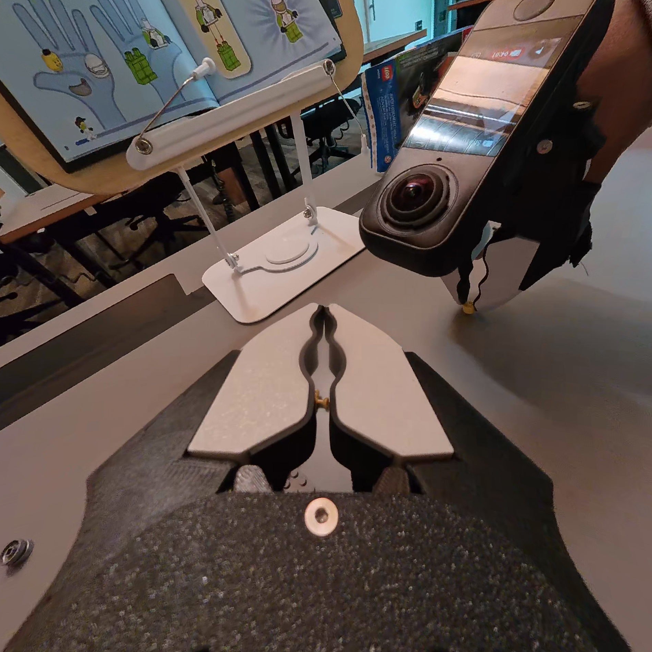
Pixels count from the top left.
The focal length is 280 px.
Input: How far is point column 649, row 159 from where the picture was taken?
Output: 13.1 inches
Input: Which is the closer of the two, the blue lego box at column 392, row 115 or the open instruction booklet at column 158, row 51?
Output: the open instruction booklet
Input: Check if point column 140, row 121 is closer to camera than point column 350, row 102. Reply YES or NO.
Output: YES
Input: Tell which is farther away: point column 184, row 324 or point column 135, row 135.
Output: point column 184, row 324
